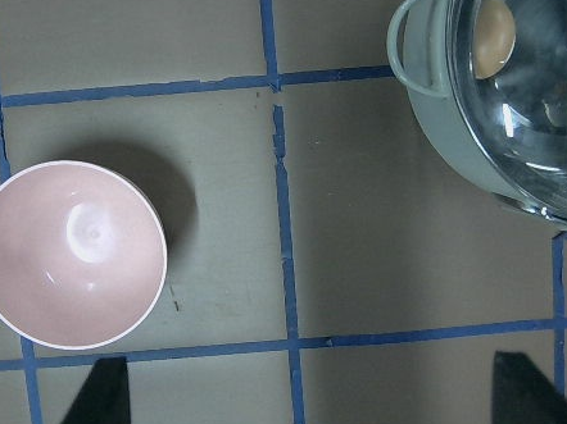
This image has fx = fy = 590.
Pointing the fingers straight at the lid near (566, 110) calls for a shift of 23 cm to the right and 6 cm up.
Pointing the fingers straight at the tan egg near (494, 33) calls for a shift of 15 cm to the right and 12 cm up.
Pointing the fingers straight at the pot handle near (438, 90) calls for a shift of 10 cm to the right and 7 cm up.
Counting only the direction the gripper points, the tan egg near (494, 33) is ahead of the jaw tips by 29 cm.
The lid near (566, 110) lies ahead of the gripper tips, along the gripper axis, by 32 cm.
